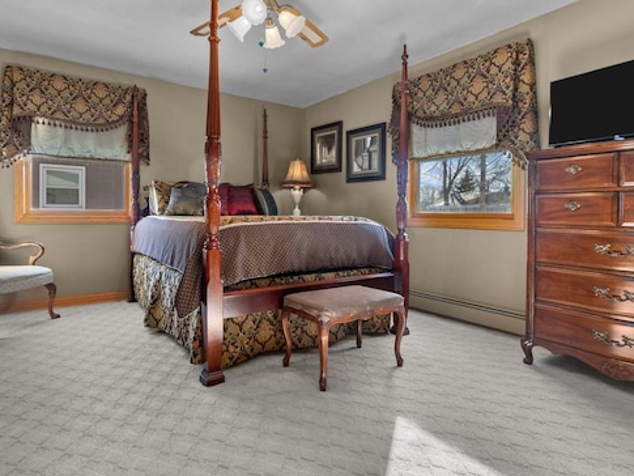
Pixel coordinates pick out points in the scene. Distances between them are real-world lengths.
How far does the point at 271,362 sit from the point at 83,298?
98.6 inches

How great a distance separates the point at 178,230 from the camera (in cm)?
270

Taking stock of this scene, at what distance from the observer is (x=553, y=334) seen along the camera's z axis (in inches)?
94.4

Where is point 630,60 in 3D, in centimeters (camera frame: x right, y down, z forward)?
(192, -109, 245)

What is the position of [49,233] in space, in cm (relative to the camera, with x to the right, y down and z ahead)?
(-264, -5, 364)

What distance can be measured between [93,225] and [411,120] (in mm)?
3430

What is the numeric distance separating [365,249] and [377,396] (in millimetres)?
1162

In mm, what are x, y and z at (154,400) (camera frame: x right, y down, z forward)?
(-831, 828, 1937)

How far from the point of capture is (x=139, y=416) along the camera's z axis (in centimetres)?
179

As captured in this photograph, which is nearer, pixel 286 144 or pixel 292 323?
pixel 292 323

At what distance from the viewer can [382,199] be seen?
4370 mm

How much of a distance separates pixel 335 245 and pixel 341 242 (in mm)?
68

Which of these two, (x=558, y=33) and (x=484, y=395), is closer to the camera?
(x=484, y=395)

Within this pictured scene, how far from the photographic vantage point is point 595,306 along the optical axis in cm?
223

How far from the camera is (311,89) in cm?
469

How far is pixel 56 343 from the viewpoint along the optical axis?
2.70 m

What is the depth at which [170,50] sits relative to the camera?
11.4 feet

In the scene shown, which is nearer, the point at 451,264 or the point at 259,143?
the point at 451,264

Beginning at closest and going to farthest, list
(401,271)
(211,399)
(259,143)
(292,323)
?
(211,399), (292,323), (401,271), (259,143)

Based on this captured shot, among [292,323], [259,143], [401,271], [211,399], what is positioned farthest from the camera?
[259,143]

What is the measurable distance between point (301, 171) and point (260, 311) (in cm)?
282

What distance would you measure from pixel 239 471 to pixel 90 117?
3676 millimetres

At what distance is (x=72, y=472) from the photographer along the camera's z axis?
4.54 feet
